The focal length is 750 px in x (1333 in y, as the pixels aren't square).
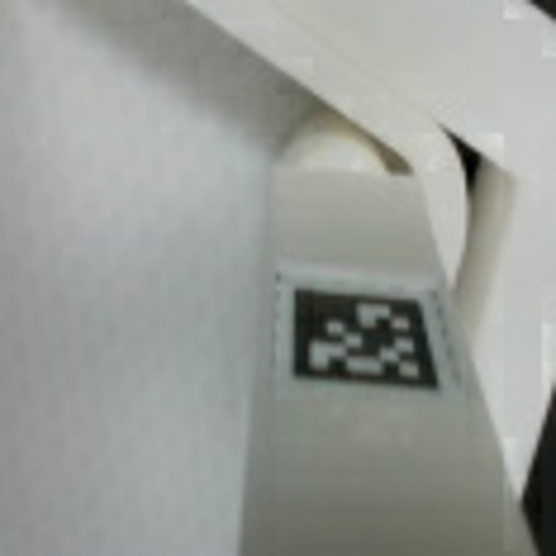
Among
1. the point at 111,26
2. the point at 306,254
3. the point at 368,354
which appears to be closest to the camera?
the point at 368,354

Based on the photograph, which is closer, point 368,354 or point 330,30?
point 368,354

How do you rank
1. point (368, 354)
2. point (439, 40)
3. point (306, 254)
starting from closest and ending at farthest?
point (368, 354), point (306, 254), point (439, 40)

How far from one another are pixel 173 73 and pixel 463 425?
0.113 m

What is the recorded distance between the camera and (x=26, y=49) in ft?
0.624

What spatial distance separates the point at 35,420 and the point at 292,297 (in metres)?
0.107

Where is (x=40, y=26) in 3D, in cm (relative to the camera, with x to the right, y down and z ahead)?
(-5.8, -3.5, 18.9)

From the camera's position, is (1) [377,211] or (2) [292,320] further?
(1) [377,211]

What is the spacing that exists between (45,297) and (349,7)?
9.2 centimetres

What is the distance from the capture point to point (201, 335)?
7.95 inches

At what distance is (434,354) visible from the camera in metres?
0.113

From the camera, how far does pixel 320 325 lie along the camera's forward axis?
118 mm

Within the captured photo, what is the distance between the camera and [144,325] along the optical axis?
0.662 ft

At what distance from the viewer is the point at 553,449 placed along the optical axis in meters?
0.207

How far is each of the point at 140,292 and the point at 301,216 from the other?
6.4 centimetres

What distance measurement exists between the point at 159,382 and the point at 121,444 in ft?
0.048

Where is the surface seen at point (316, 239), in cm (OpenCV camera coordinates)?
(0.7, -0.4, 14.3)

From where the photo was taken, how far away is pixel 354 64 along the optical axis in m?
0.165

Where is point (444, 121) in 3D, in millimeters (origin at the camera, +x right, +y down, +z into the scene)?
(37, -20, 166)

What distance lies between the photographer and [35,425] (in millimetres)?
206

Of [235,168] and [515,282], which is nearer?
[515,282]

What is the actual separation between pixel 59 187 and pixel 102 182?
0.035 ft

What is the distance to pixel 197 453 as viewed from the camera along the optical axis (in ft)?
0.680
